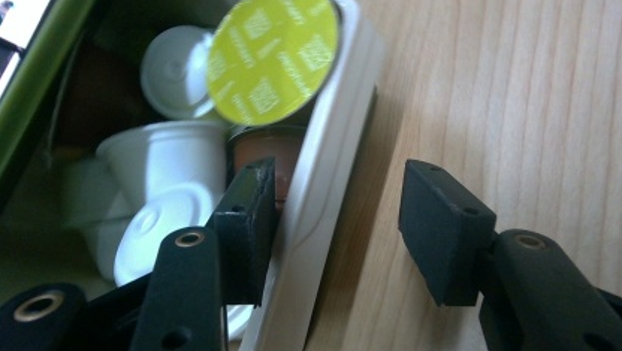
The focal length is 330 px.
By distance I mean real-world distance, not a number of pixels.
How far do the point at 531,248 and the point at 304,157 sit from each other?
6.1 centimetres

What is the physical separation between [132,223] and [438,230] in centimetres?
9.2

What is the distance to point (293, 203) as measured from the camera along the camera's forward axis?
9.6cm

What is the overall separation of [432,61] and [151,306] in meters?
0.16

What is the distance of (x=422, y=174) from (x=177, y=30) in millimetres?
111

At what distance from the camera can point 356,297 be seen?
14.2cm

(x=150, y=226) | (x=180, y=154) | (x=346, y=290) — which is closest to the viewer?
(x=150, y=226)

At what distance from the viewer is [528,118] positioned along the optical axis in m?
0.12

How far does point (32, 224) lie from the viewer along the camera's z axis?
0.457 ft

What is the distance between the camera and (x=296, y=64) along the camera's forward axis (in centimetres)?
10.8

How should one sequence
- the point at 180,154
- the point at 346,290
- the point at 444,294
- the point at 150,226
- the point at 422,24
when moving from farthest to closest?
the point at 422,24, the point at 346,290, the point at 180,154, the point at 150,226, the point at 444,294

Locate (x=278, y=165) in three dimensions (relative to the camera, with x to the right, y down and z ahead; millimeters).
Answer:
(-11, -4, 112)

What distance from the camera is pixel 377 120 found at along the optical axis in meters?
0.17

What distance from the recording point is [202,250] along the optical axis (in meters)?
0.07

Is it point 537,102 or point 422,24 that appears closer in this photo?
point 537,102

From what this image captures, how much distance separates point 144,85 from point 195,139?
36 millimetres

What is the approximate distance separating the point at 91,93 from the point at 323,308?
0.442ft

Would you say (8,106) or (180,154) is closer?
(8,106)

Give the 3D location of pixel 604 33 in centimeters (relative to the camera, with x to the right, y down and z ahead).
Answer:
(10.1, -4.9, 11.2)

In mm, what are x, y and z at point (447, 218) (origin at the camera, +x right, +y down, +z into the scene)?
(32, 10, 77)

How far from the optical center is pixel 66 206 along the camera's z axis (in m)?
0.14

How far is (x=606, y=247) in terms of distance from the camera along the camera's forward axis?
0.302 ft

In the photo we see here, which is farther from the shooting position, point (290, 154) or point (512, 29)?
point (512, 29)
